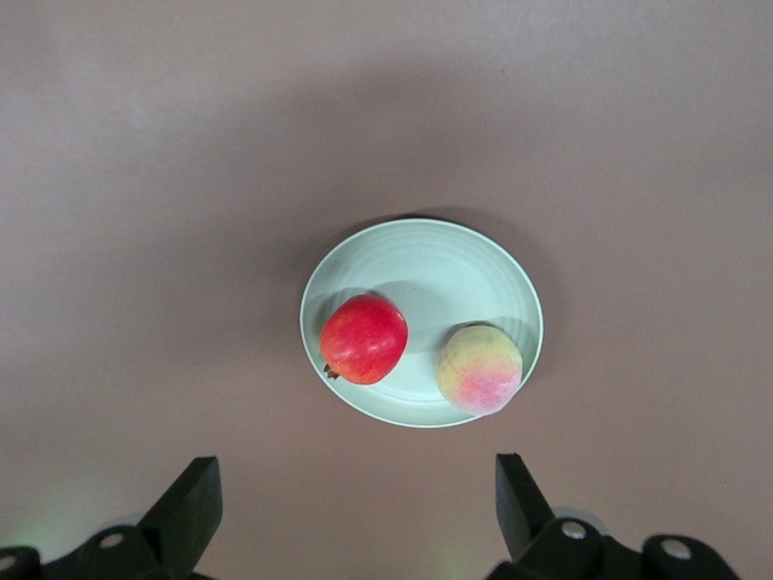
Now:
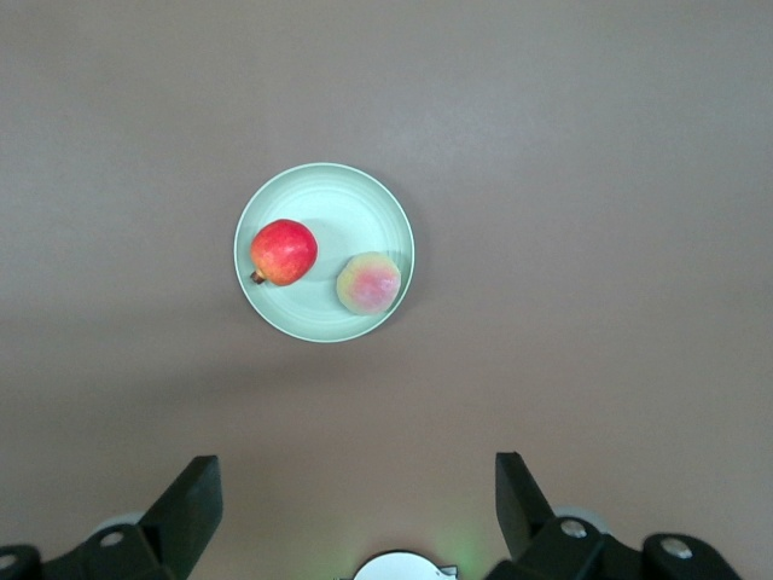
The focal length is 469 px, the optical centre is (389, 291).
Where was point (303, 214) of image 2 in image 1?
[388, 275]
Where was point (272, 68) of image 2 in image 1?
[330, 72]
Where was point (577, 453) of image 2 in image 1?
[746, 545]
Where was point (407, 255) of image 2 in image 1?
[531, 327]
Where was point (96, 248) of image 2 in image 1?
[149, 312]
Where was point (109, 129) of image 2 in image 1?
[133, 175]
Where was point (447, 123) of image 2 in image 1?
[606, 139]
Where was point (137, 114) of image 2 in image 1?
[161, 153]
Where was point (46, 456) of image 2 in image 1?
[148, 494]
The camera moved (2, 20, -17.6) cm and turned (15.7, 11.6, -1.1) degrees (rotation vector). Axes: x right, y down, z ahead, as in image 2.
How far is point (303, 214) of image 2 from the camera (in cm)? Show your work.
Same point in image 1: (388, 275)
Lens distortion: small
Corrected for the turn = (388, 275) rotated by (-15.7, -11.6, 1.1) degrees = (289, 406)
Parallax in y = 406 - 214 = 192 px
Pixels from centre = 406 - 291 = 115 px
Depth = (focal length * move down - pixels from centre * move ahead) / parallax = (469 * 20 - 115 * (-17.6)) / 192 = (9380 - (-2024)) / 192 = 11404 / 192 = 59.4 cm
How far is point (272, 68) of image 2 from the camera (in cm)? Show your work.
Same point in image 1: (330, 72)
Lens distortion: small
Corrected for the turn = (330, 72) rotated by (-15.7, -11.6, 1.1) degrees = (242, 206)
Parallax in y = 206 - 68 = 138 px
Pixels from centre = 206 - 291 = -85 px
Depth = (focal length * move down - pixels from centre * move ahead) / parallax = (469 * 20 - (-85) * (-17.6)) / 138 = (9380 - 1496) / 138 = 7884 / 138 = 57.1 cm
